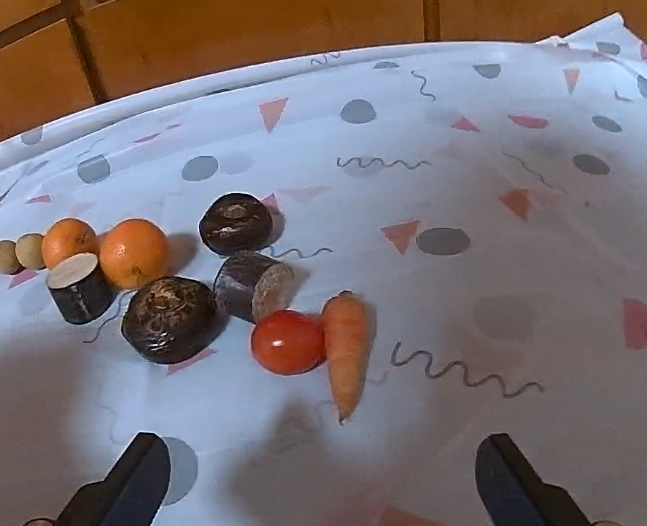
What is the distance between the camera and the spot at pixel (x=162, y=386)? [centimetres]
The camera is 19.6 centimetres from the spot at pixel (x=162, y=386).

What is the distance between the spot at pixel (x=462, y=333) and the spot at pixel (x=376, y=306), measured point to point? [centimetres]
4.5 centimetres

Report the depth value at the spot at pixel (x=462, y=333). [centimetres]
Approximately 20.2 centimetres.

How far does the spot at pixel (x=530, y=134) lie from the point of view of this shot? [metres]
0.351 metres, roughly.

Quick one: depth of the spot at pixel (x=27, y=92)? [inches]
I'd estimate 16.9 inches.

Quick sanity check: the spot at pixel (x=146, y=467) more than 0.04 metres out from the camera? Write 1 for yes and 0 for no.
1

